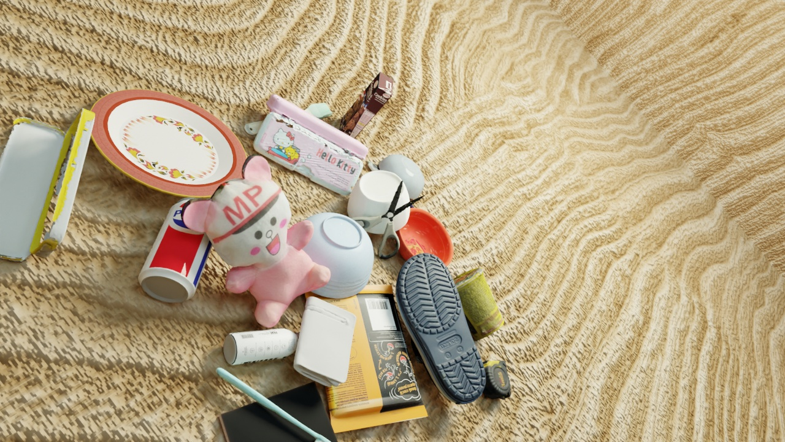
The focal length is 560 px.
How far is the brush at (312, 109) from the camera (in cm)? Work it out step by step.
Edge pixels: (243, 129), (330, 108)
Real span parallel to the image plane ≈ 16.6 cm
Span in the image = √((330 − 243)² + (129 − 108)²) = 89 px
Depth = focal length × real span / span in the image = 560 × 16.6 / 89 = 104.4 cm
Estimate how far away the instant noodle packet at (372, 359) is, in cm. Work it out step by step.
Edge pixels: (368, 284), (394, 423)
Real span parallel to the image plane ≈ 21.4 cm
Span in the image = √((394 − 368)² + (423 − 284)²) = 141 px
Depth = focal length × real span / span in the image = 560 × 21.4 / 141 = 85.0 cm
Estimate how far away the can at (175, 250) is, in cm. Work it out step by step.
Edge pixels: (199, 198), (154, 298)
Real span parallel to the image plane ≈ 14.5 cm
Span in the image = √((199 − 154)² + (298 − 198)²) = 110 px
Depth = focal length × real span / span in the image = 560 × 14.5 / 110 = 73.8 cm
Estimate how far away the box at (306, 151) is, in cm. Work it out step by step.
Edge pixels: (249, 123), (356, 182)
Real span parallel to the image plane ≈ 22.2 cm
Span in the image = √((356 − 249)² + (182 − 123)²) = 122 px
Depth = focal length × real span / span in the image = 560 × 22.2 / 122 = 101.9 cm
